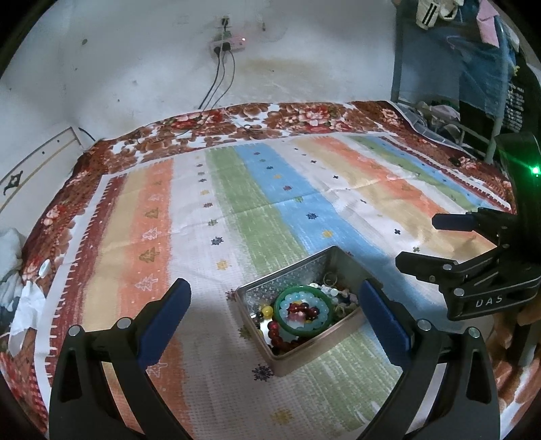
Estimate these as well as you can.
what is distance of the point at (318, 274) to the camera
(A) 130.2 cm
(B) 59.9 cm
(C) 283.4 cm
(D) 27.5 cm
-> D
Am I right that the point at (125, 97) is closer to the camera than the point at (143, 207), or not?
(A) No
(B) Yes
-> A
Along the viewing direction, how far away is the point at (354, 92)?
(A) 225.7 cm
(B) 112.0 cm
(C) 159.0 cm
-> B
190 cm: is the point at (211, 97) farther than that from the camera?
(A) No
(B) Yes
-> A
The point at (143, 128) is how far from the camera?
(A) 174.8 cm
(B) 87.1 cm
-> B
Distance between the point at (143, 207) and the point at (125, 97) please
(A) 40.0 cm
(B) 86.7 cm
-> B
